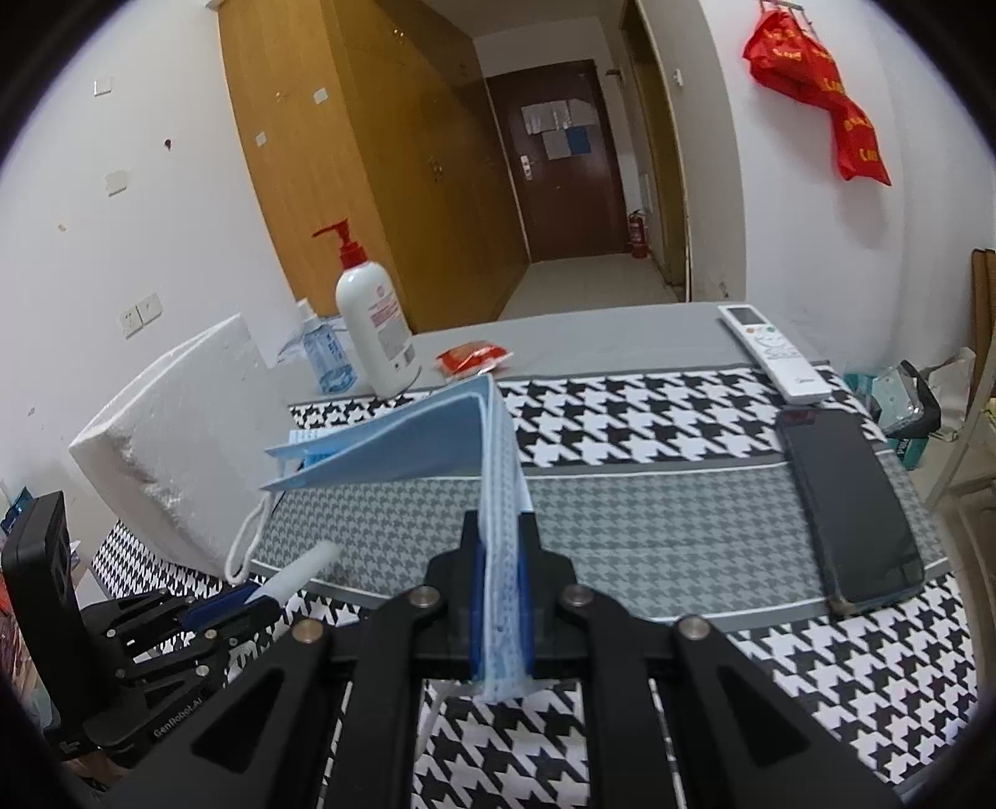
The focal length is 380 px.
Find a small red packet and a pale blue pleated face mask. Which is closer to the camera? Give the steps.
Small red packet: at (474, 360), depth ≈ 37.9 cm
Pale blue pleated face mask: at (399, 455), depth ≈ 12.9 cm
Compare the depths: 12.9 < 37.9
Answer: pale blue pleated face mask
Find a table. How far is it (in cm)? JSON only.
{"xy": [623, 336], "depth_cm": 39.7}
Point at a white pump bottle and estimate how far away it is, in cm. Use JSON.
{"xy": [374, 330], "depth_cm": 36.6}
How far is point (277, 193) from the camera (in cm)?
121.7
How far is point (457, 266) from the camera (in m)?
1.938
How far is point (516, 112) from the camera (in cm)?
268.0
